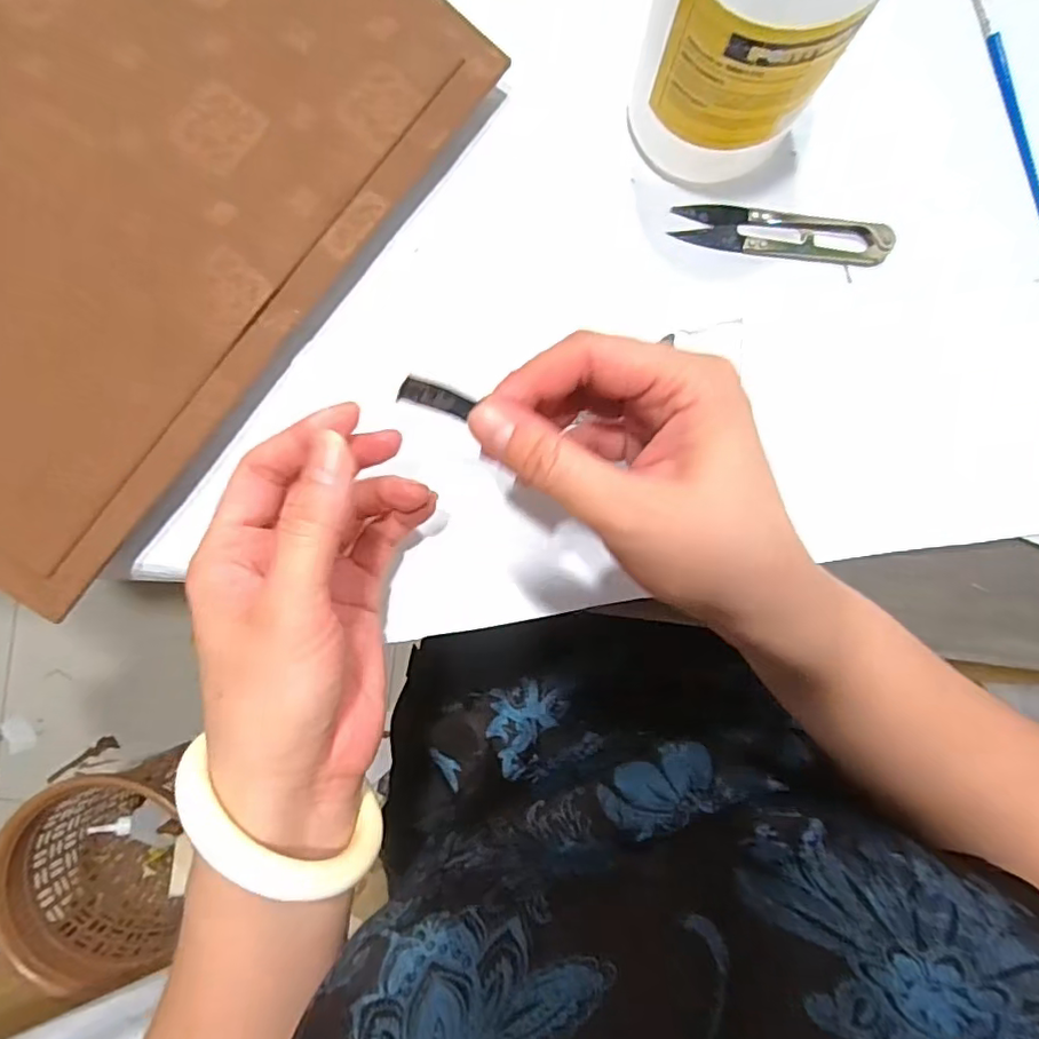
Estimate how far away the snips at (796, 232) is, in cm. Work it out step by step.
Opposite edges: (671, 212), (896, 242)
Physical size ≈ 11.2 cm
Size in pixels = sqrt((896 - 671)^2 + (242 - 212)^2) = 227 px
Focal length ≈ 650 px
Distance = focal length * physical size / size in pixels = 650 * 11.2 / 227 = 32.1 cm
